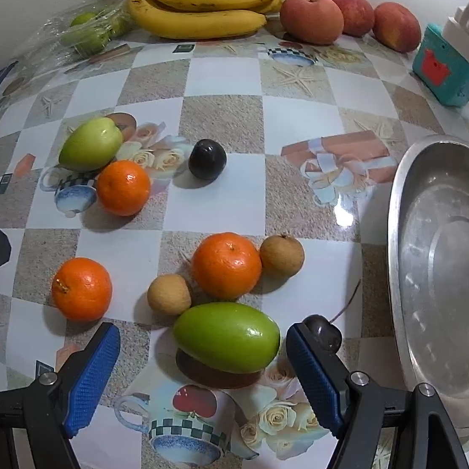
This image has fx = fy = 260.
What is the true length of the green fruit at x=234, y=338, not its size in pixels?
That's around 5.4 centimeters.

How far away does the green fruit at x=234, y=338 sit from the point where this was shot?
Looks like 12.0 centimeters.

